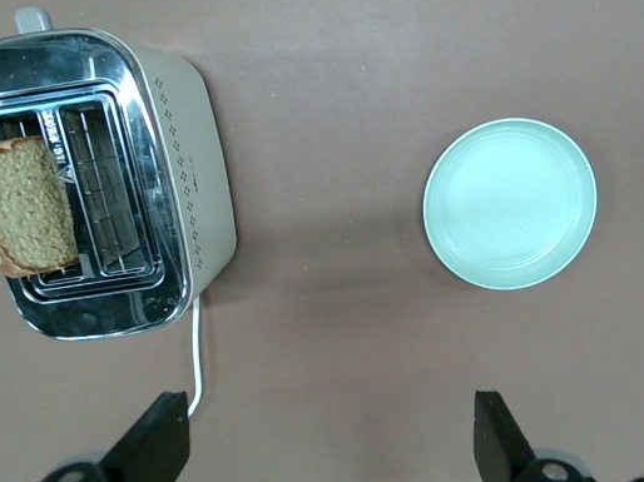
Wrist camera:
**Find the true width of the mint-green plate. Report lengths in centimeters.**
Approximately 19.9 centimetres.

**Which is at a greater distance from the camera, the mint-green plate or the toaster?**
The mint-green plate.

